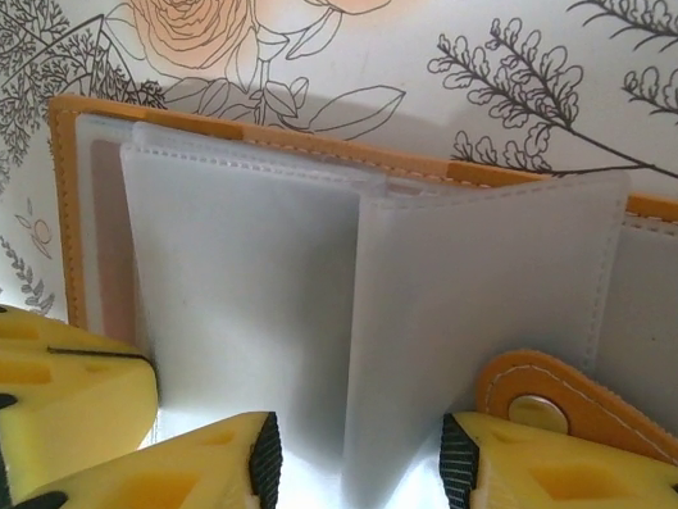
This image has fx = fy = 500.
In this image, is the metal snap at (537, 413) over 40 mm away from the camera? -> Yes
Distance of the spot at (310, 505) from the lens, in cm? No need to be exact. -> About 11 cm
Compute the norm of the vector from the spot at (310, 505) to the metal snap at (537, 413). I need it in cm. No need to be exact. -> About 6 cm
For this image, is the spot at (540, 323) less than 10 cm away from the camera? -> Yes
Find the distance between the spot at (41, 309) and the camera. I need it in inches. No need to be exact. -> About 6 in
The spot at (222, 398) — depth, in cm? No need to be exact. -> About 11 cm
